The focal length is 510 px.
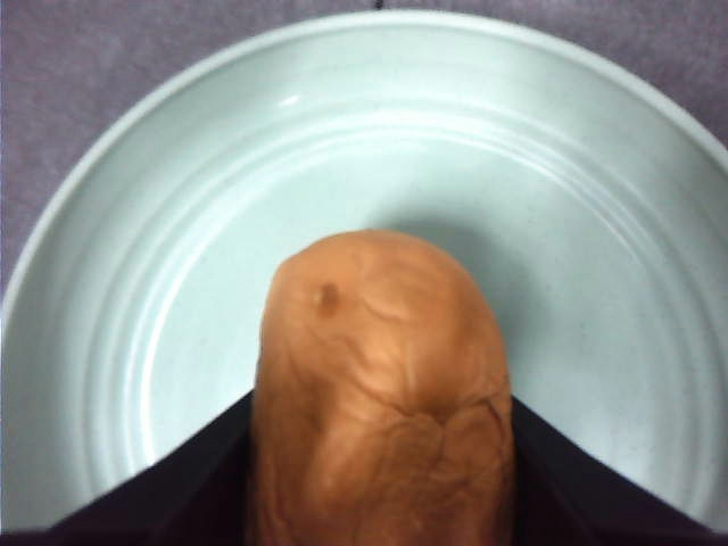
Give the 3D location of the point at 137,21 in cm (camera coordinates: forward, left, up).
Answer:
(16.1, 7.4, 7.8)

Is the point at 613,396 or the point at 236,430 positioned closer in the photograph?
the point at 236,430

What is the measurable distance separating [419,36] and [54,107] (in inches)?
4.64

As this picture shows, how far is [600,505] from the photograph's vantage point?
0.07 meters

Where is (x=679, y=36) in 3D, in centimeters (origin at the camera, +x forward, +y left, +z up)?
(13.9, -8.2, 6.3)

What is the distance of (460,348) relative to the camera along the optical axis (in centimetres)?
9.0

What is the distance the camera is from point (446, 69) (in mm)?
127

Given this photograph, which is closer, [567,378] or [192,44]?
[567,378]

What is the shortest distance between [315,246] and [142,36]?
10.5cm

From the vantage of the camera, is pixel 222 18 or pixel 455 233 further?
pixel 222 18

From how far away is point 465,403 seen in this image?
0.285 feet

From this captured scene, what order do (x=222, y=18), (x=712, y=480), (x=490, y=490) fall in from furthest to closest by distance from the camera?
(x=222, y=18) > (x=712, y=480) > (x=490, y=490)

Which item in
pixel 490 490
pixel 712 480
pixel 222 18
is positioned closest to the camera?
pixel 490 490

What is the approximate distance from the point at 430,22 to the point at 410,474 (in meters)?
0.10

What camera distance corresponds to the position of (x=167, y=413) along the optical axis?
5.63 inches

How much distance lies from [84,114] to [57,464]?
0.10 metres

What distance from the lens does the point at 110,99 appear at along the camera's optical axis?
6.30 inches

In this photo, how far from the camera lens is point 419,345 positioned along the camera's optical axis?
87 mm

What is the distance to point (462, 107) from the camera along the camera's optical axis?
0.426 ft

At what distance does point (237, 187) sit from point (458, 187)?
6.0 cm

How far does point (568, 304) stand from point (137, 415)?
0.12 m

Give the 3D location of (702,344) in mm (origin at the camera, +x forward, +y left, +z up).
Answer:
(122, -78, -17)

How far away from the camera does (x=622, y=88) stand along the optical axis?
0.12m
